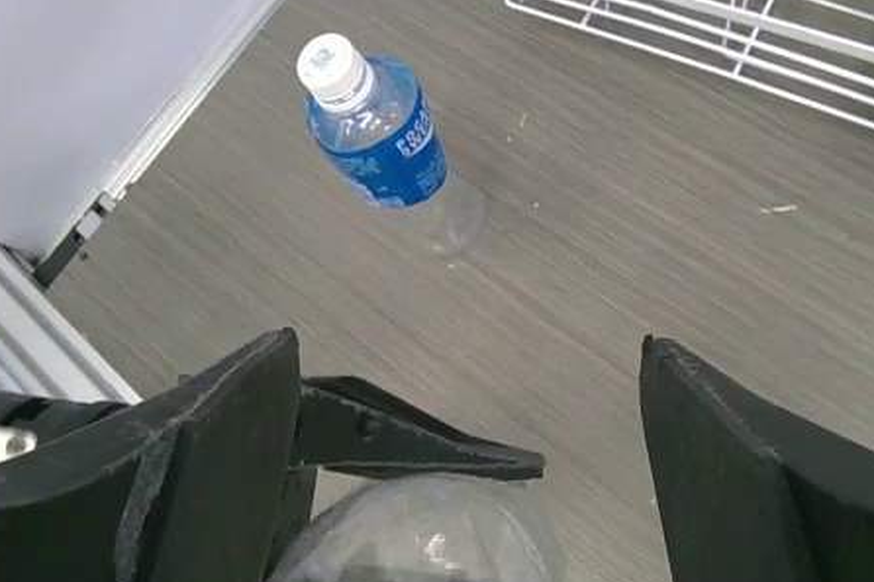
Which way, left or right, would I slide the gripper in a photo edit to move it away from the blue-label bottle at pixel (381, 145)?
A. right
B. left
A.
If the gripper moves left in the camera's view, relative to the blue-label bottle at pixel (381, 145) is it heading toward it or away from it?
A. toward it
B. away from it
A.
